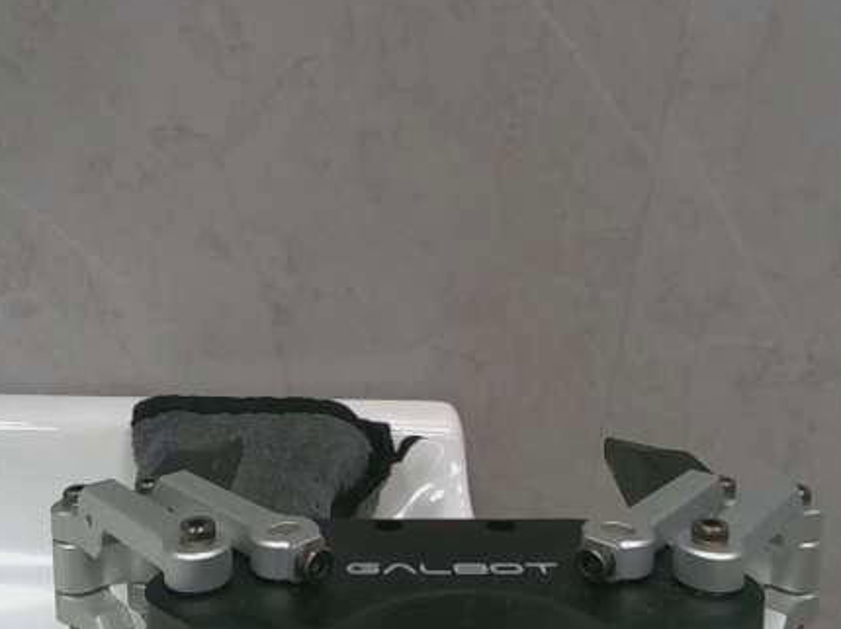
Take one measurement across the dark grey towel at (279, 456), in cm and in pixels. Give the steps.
Actual size ≈ 9.4 cm
Edges: (135, 454), (395, 459)
Size in the image = √((395 - 135)² + (459 - 454)²) = 260 px
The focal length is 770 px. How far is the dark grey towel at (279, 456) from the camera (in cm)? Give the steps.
Depth = focal length · actual size / size in the image = 770 · 9.4 / 260 = 27.8 cm
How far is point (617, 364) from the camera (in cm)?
34.9
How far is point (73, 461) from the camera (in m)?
0.289
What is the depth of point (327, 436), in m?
0.269
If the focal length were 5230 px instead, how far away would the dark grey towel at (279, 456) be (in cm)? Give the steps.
Depth = focal length · actual size / size in the image = 5230 · 9.4 / 260 = 189.1 cm
